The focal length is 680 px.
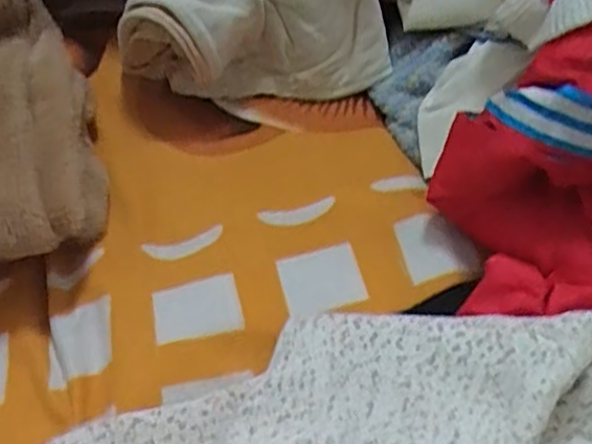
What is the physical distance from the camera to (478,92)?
1.983 ft

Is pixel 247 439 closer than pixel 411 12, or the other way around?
pixel 247 439

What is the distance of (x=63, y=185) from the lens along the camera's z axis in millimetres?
533

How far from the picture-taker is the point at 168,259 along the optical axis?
0.576m

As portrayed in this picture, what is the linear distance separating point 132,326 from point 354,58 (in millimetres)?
347

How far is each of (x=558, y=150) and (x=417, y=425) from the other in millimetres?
220

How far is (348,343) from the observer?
0.483m

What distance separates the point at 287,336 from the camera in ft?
1.616

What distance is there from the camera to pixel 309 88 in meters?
0.702

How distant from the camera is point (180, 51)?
68.9cm

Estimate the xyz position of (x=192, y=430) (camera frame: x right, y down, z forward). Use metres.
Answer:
(-0.071, 0.143, 0.468)

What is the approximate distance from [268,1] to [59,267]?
32.1 centimetres

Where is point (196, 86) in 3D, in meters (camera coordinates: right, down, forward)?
(-0.105, -0.142, 0.699)

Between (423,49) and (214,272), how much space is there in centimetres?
30.8

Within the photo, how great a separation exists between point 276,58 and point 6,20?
0.879ft

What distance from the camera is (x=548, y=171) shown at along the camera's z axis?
0.510 m

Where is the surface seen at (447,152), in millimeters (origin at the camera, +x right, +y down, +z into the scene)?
(123, -57, 558)

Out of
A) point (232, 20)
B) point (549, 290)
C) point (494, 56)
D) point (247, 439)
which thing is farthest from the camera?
point (232, 20)

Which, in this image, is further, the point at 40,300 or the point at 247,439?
the point at 40,300

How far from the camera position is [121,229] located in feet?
1.883

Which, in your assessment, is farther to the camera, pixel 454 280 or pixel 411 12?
pixel 411 12

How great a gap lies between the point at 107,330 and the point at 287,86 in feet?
1.064

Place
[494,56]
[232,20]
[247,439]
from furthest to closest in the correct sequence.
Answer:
1. [232,20]
2. [494,56]
3. [247,439]
